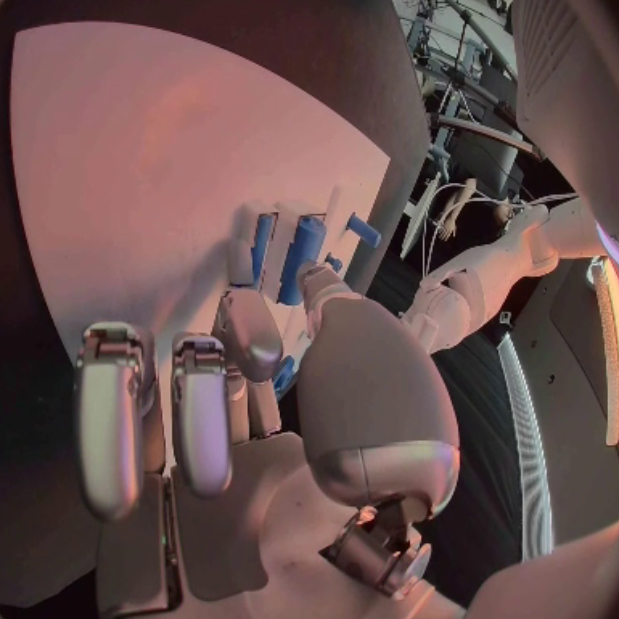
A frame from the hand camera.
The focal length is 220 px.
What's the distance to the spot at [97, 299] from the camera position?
Roughly 2.7 inches.

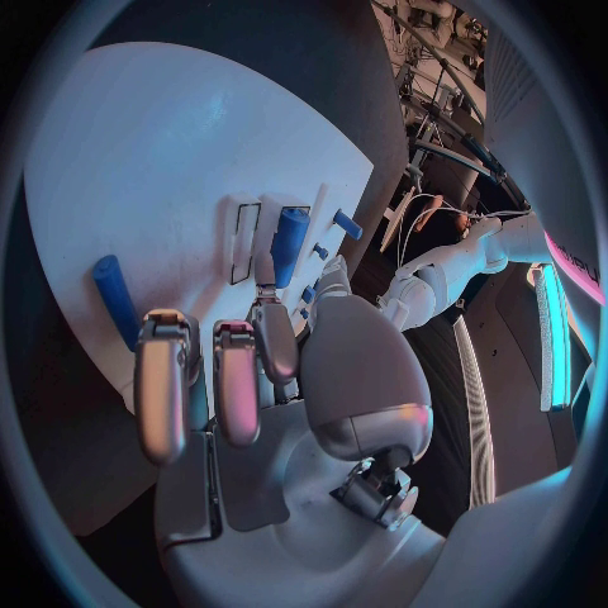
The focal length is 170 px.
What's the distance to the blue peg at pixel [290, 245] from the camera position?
Roughly 5.4 inches.

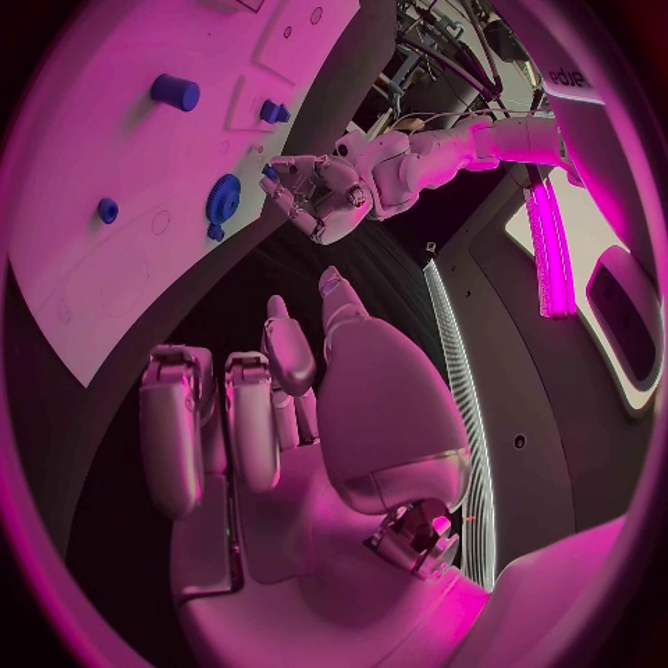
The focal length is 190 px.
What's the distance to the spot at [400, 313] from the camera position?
Roughly 59.0 inches.

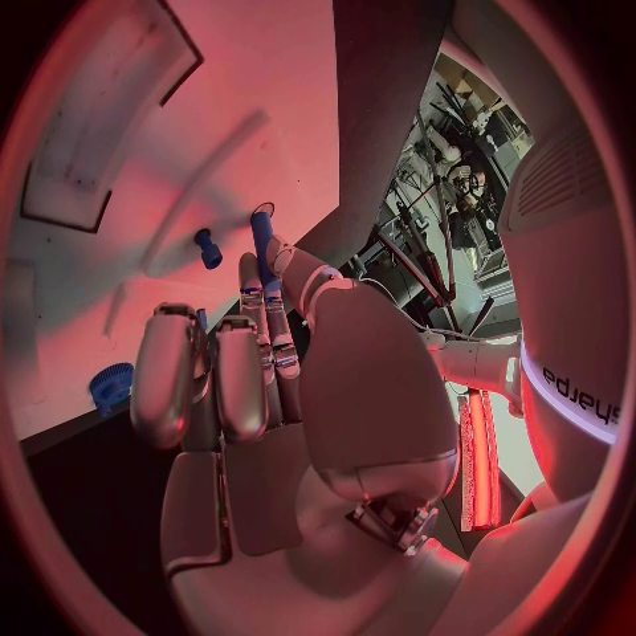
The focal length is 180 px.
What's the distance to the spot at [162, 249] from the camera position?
Roughly 3.5 inches.

